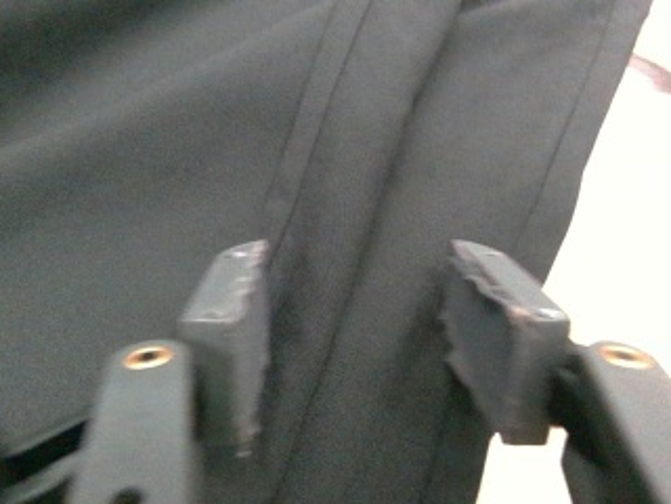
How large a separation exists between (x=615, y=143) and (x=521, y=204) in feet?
0.15

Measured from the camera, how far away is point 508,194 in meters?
0.12

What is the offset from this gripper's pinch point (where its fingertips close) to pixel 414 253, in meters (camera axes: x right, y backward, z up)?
(0.014, 0.000, 0.006)

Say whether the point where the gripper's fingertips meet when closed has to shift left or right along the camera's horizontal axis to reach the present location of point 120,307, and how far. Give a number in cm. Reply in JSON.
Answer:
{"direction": "left", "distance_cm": 6.0}

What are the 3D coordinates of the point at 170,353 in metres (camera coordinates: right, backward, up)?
(-0.025, -0.068, -0.015)

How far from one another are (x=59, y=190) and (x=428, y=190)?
108 mm

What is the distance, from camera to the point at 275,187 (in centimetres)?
12.8

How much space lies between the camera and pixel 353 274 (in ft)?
0.35

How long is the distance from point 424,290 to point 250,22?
12.8 centimetres

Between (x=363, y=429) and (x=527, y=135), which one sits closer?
(x=363, y=429)

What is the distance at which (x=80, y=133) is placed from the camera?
0.468 ft

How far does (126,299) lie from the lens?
11.5 cm

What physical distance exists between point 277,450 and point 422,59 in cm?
11.9

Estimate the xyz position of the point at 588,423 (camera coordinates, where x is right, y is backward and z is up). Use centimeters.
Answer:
(3.4, -6.3, -2.3)

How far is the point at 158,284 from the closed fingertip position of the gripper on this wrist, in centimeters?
5.1

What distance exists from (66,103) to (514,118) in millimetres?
157

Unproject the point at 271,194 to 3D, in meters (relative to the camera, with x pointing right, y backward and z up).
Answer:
(-0.018, -0.128, 0.016)

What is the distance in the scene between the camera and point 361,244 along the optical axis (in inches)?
4.45

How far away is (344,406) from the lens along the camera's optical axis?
96 millimetres

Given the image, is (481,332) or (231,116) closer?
(481,332)

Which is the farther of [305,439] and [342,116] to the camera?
[342,116]

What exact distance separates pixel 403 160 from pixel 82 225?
9.6cm

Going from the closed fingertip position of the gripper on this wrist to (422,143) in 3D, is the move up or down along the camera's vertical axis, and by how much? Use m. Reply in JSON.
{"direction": "up", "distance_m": 0.039}

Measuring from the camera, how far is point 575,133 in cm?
13.9

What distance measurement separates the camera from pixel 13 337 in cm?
11.2

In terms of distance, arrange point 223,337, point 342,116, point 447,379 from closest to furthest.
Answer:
point 223,337, point 447,379, point 342,116

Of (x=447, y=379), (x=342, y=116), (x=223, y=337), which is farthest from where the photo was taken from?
(x=342, y=116)
